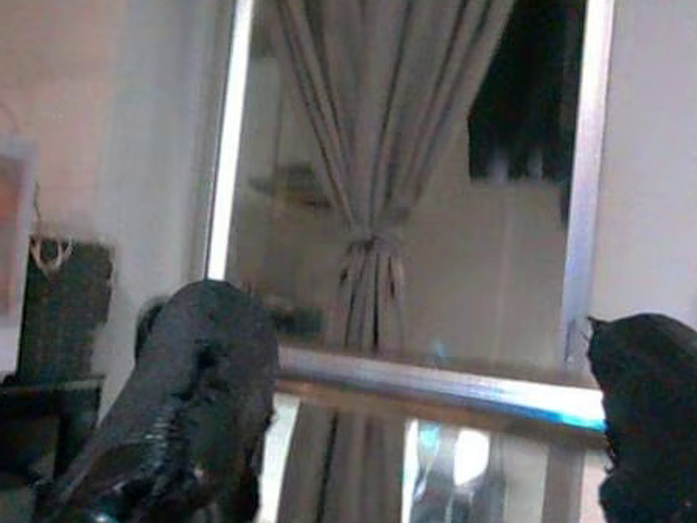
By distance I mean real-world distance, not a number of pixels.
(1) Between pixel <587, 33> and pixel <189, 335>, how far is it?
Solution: Approximately 110.9 cm.
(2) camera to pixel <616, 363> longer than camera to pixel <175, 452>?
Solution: yes
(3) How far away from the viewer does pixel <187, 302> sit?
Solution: About 8.6 cm.
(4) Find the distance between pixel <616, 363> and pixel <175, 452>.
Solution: It's about 6.2 cm.
